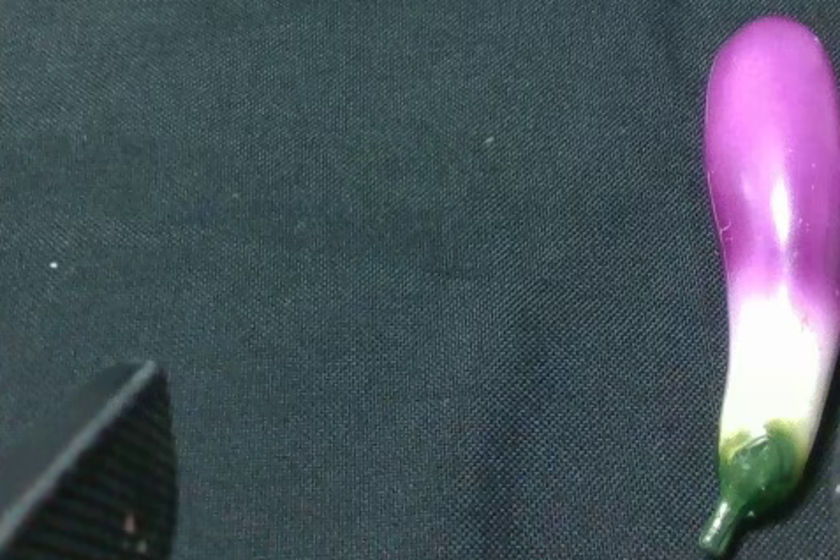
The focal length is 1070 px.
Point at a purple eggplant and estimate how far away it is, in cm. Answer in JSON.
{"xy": [779, 155], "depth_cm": 36.9}
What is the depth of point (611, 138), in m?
0.421
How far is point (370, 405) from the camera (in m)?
0.367
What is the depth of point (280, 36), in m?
0.452
